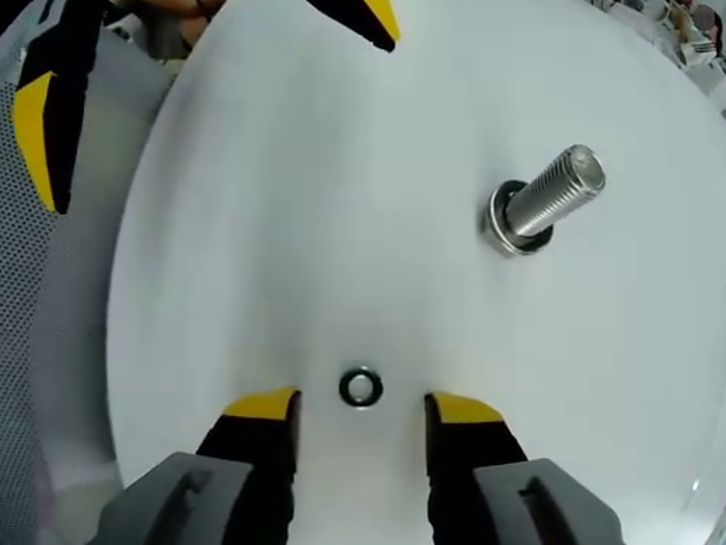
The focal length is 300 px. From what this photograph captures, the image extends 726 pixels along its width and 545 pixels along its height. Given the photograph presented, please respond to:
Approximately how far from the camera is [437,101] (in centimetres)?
15.4

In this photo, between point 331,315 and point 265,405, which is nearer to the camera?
point 265,405

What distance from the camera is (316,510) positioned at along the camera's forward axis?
11.4cm

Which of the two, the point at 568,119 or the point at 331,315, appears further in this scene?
the point at 568,119

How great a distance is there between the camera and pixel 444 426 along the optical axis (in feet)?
0.261

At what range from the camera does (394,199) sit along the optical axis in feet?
0.465

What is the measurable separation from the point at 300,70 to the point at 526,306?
0.637 ft

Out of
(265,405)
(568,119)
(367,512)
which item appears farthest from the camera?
(568,119)

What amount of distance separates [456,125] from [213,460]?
188mm

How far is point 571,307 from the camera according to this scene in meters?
0.132

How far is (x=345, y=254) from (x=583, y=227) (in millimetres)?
142

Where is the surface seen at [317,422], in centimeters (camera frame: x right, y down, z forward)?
(-2.0, 6.9, 12.3)

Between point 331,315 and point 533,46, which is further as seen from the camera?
point 533,46

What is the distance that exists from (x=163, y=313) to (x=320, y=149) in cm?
12.2

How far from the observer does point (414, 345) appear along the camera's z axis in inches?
5.11

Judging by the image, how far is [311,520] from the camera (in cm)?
11.3

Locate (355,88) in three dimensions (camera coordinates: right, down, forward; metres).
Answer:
(-0.004, -0.111, 0.155)

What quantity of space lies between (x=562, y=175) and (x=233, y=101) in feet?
0.606

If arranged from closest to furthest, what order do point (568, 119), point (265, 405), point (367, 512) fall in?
point (265, 405)
point (367, 512)
point (568, 119)

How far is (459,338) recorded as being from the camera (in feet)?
0.428

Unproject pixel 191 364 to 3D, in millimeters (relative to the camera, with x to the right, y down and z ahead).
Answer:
(-86, 48, 127)

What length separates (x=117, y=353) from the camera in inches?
4.99

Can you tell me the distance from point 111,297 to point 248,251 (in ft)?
0.331
